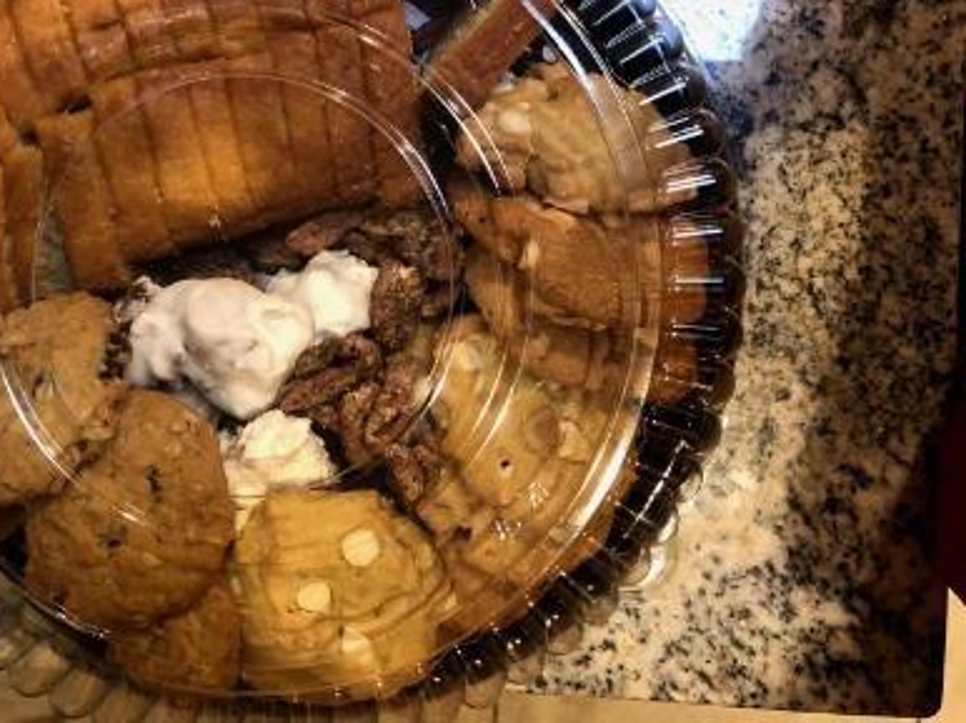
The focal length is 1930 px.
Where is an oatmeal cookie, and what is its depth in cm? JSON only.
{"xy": [136, 521], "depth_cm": 68.5}
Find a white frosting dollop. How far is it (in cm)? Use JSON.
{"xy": [244, 328], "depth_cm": 68.4}
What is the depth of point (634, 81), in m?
0.716
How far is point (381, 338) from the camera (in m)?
0.699
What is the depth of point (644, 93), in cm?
71.4
